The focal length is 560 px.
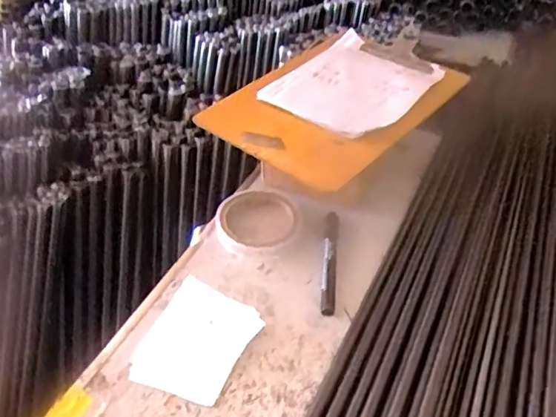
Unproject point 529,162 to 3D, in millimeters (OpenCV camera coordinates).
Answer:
(314, -57, 694)

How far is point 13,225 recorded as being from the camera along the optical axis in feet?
2.363

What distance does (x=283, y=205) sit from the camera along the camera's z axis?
0.649 m

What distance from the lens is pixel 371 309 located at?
1.797 feet

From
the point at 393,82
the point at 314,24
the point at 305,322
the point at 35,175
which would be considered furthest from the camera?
the point at 314,24

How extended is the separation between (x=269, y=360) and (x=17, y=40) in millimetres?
818

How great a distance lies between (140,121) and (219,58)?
171mm

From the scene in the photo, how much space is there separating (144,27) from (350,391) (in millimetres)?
800

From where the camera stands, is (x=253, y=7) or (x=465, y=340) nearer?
(x=465, y=340)

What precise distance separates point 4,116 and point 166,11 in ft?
1.217

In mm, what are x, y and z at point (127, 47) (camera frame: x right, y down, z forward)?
(-282, -300, 1038)

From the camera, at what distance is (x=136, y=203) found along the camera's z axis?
86.7cm

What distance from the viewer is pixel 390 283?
1.859ft

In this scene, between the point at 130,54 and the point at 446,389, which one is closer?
the point at 446,389

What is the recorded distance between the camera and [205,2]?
3.289 ft

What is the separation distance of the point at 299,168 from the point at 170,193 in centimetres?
39.9

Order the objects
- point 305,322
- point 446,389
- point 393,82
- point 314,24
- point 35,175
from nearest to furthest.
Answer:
point 446,389, point 305,322, point 393,82, point 35,175, point 314,24

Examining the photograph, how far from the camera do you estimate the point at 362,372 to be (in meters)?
0.492

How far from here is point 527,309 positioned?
531mm

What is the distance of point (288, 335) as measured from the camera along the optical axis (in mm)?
536

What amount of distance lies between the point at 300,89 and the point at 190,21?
43.5 centimetres

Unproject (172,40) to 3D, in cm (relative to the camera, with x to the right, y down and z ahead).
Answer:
(-19.0, -30.2, 99.9)

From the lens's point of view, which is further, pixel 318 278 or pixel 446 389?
pixel 318 278
